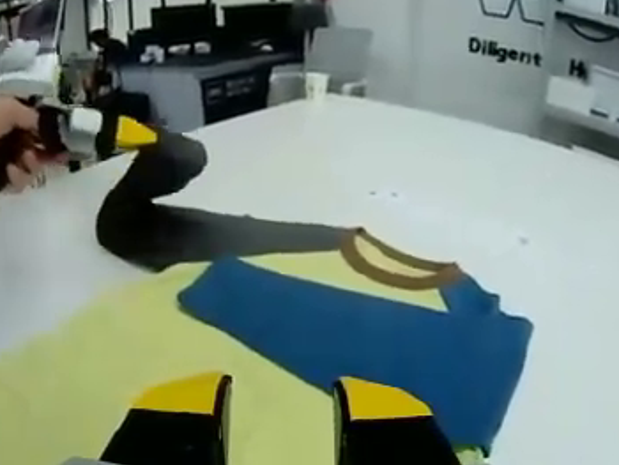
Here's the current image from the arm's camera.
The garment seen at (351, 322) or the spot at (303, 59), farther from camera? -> spot at (303, 59)
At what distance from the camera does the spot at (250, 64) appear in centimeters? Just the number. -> 232
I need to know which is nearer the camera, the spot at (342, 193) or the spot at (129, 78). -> spot at (342, 193)
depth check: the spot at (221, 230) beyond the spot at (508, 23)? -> no
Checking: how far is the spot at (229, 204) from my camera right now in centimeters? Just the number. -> 51
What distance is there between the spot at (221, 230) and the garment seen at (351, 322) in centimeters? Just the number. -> 21
